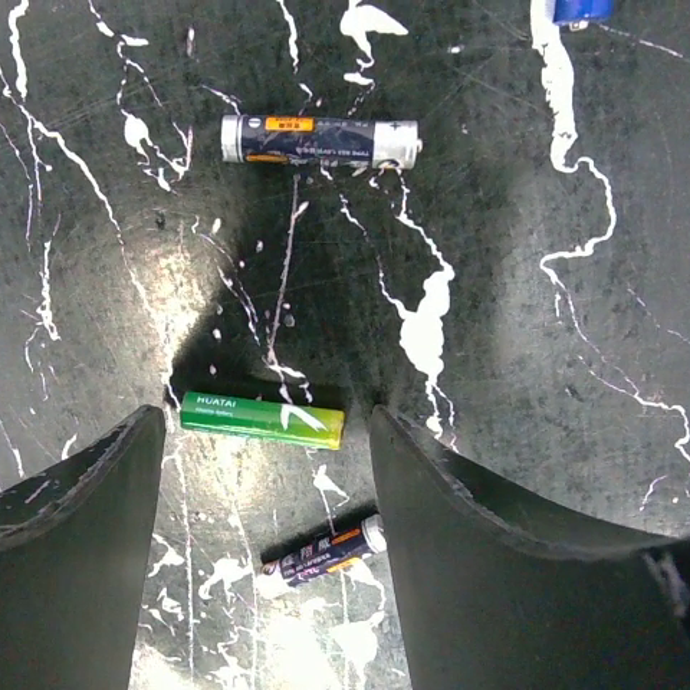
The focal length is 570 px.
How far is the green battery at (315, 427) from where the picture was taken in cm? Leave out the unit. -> 14.5
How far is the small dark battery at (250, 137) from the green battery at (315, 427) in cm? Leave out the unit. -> 7.2
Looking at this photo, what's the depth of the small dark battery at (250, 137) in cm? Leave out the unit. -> 12.1
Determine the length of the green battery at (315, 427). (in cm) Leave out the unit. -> 4.2
